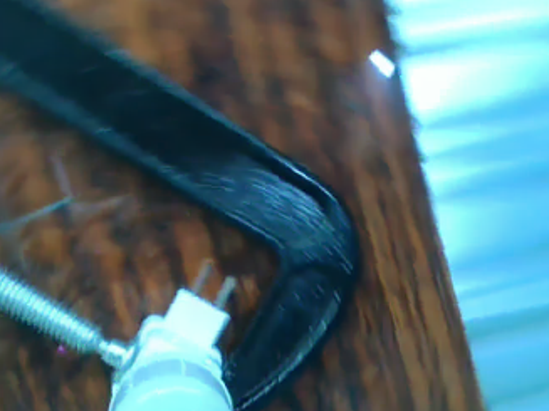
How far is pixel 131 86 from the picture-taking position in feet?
1.210

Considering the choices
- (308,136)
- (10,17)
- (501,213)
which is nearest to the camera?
(10,17)

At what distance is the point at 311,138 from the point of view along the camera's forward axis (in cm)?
39.4

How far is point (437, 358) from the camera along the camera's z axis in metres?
0.409

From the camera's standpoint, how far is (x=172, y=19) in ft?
1.248

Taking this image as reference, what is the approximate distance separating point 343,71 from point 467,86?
0.253 ft

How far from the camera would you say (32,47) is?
1.192ft

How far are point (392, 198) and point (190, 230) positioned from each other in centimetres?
10.7

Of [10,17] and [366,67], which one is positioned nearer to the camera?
[10,17]

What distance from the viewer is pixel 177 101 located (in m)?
0.372

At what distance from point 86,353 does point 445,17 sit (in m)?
0.262

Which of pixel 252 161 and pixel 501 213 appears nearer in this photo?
pixel 252 161

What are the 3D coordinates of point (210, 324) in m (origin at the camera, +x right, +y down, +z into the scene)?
(-0.032, 0.059, 0.375)

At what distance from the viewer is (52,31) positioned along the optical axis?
0.364 metres

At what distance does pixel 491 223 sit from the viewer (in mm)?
433

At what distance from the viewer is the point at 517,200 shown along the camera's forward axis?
43.6 centimetres

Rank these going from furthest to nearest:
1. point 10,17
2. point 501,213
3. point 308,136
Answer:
1. point 501,213
2. point 308,136
3. point 10,17

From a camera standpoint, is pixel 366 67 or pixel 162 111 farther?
pixel 366 67

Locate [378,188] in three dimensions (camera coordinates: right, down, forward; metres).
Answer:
(0.054, -0.009, 0.401)

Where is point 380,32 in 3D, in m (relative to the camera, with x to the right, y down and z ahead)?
(0.054, -0.089, 0.397)

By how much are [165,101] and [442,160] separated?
0.158 meters

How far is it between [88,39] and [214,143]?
79 mm

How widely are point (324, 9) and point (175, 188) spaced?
119 millimetres
